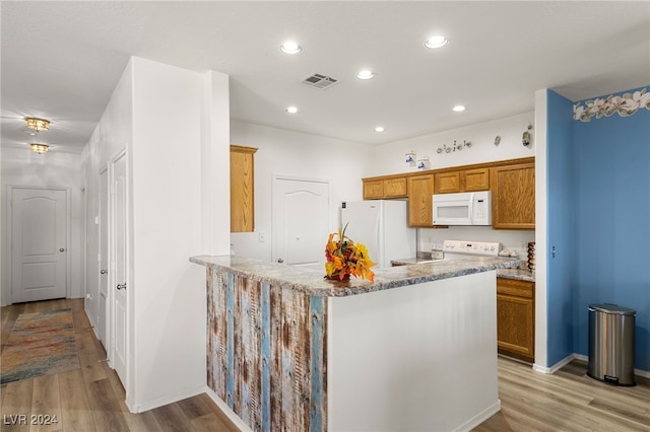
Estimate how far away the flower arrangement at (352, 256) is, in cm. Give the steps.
Opposite edges: (346, 224), (346, 280)
Actual span ≈ 27.8 cm
Apparent span = 280 - 224 = 56 px
Focal length ≈ 360 px
Distance from the camera = focal length × actual span / apparent span = 360 × 27.8 / 56 = 178.7 cm
